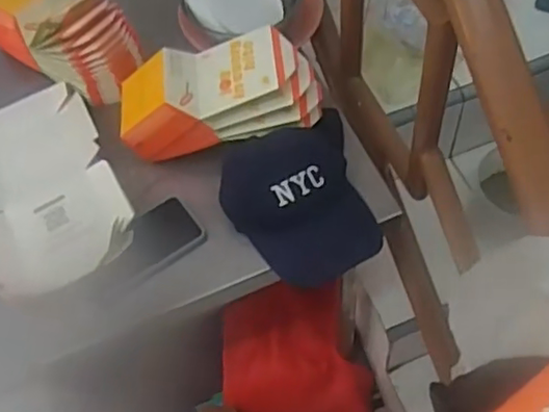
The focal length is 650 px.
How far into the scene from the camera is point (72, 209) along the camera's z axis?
2.588 ft

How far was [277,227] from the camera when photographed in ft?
2.484

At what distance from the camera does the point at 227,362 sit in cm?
127.9

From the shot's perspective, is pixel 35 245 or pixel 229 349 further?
pixel 229 349

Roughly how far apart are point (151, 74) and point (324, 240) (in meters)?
0.301

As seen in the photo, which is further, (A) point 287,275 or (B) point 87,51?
(B) point 87,51

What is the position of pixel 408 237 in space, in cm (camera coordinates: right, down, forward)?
(20.9, 5.0, 100.6)

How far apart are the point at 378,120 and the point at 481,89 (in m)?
0.363

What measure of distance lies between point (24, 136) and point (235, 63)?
0.970 feet

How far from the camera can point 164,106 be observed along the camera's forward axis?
2.519 ft

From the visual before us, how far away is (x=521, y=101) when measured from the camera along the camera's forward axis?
535 mm

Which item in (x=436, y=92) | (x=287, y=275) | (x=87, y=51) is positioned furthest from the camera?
(x=87, y=51)

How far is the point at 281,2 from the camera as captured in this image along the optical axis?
917 millimetres

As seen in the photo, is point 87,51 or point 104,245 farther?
point 87,51

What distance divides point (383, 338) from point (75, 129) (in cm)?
63.5

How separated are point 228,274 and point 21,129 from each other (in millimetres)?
339

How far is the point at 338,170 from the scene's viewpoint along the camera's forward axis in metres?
0.770

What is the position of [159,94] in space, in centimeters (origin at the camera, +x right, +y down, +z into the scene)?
(-13.9, -13.5, 78.8)

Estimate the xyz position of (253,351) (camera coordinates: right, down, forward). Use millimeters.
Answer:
(-42, 286, 1284)

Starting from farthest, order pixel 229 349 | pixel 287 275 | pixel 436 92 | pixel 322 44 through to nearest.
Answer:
pixel 229 349
pixel 322 44
pixel 287 275
pixel 436 92

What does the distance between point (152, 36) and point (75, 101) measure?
229 millimetres

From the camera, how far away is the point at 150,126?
79.3cm

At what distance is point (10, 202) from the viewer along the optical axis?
2.653ft
